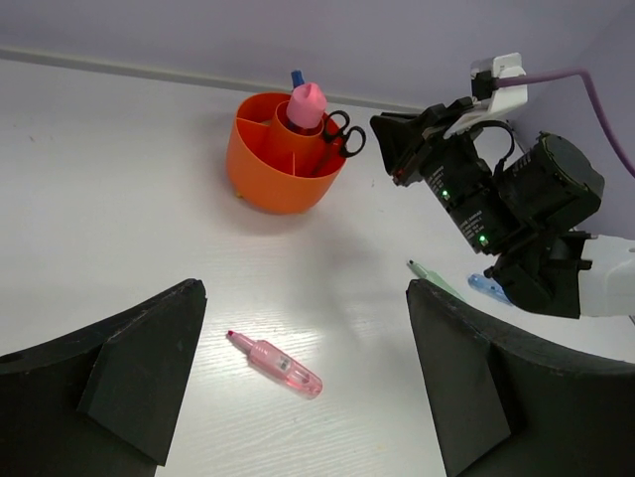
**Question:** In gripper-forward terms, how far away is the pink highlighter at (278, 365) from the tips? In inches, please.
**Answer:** about 3.1 inches

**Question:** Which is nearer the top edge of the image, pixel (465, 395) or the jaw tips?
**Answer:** the jaw tips

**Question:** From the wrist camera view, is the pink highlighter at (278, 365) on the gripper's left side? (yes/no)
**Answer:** yes

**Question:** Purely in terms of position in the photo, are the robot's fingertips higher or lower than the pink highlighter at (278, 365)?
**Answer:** higher

